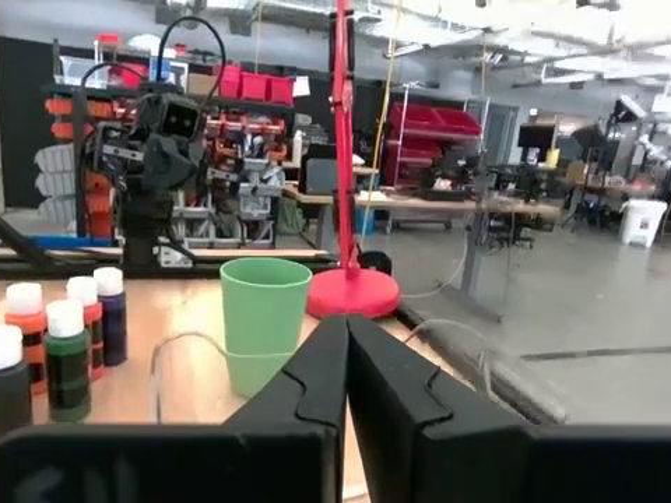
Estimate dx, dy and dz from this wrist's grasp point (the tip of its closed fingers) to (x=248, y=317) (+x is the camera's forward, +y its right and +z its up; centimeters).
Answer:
(30.2, -8.2, -4.1)

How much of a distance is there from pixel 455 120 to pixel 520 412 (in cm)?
482.7

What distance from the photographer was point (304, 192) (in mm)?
2384

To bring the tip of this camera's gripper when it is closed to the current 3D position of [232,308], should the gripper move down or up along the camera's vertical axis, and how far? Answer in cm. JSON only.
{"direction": "down", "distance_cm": 3.3}

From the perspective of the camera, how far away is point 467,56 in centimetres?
540.0

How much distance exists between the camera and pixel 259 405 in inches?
2.47

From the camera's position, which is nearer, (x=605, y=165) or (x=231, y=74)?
(x=231, y=74)

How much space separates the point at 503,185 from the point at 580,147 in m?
1.720

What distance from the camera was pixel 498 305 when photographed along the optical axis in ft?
11.185

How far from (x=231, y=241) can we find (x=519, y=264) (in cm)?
324.6

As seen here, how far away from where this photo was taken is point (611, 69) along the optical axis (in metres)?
5.498

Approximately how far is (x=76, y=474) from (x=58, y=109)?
2835 millimetres

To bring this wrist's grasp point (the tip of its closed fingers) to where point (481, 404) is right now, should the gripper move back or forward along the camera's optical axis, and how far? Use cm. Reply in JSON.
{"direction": "back", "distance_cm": 4.4}

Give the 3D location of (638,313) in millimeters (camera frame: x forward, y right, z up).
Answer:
(3541, 2236, -463)

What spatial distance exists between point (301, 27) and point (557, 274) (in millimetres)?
3620

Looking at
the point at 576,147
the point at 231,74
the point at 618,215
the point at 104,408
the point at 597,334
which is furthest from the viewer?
the point at 618,215

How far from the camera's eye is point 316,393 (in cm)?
6.7

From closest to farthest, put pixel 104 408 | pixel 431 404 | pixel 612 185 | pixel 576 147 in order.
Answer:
pixel 431 404
pixel 104 408
pixel 576 147
pixel 612 185

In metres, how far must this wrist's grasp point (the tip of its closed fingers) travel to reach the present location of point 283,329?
0.316

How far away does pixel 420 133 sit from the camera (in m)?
4.741

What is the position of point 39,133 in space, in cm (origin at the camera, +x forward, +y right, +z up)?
(361.4, -248.0, 99.2)

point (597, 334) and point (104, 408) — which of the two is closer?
point (104, 408)

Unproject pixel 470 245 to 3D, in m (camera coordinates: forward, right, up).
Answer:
(3.199, 0.915, 0.042)

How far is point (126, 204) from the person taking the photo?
0.670 metres

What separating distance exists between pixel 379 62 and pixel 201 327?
5.157 meters

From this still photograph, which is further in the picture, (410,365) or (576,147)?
(576,147)

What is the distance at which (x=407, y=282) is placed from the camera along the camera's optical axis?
3.569m
